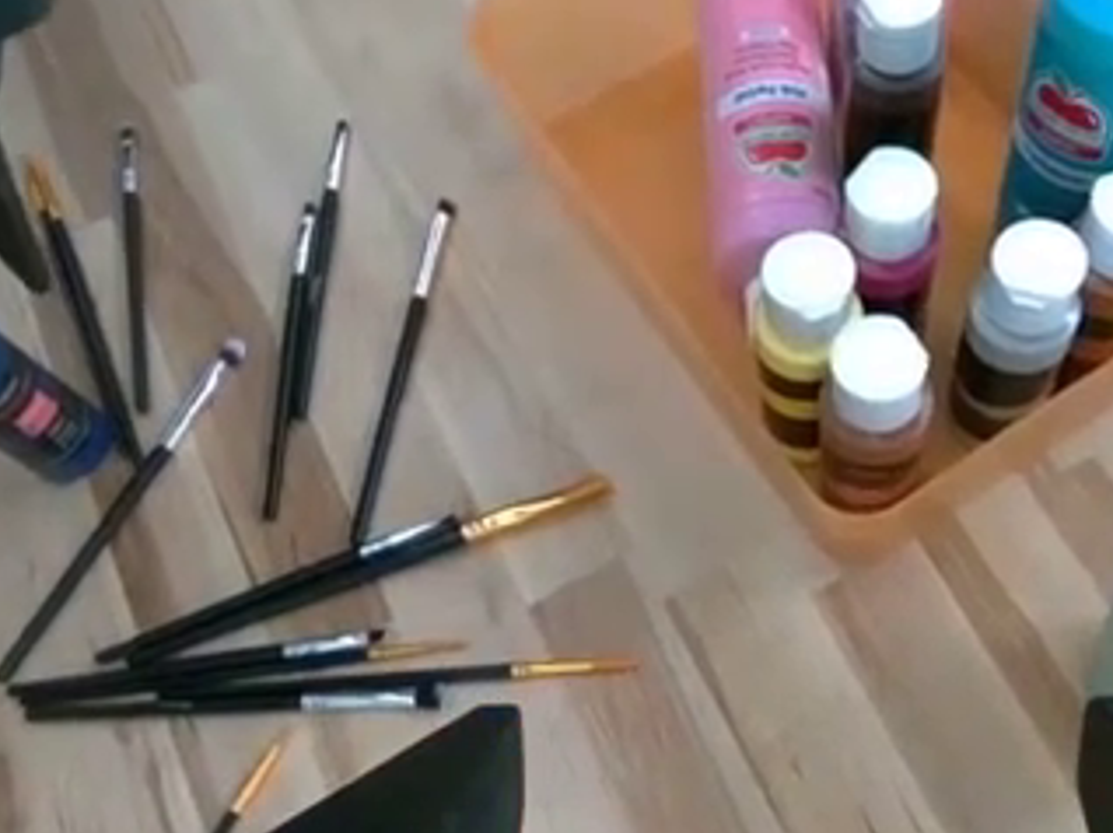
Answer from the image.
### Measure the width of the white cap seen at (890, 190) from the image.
approx. 2.5 centimeters

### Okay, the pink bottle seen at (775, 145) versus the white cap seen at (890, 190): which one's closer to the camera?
the white cap

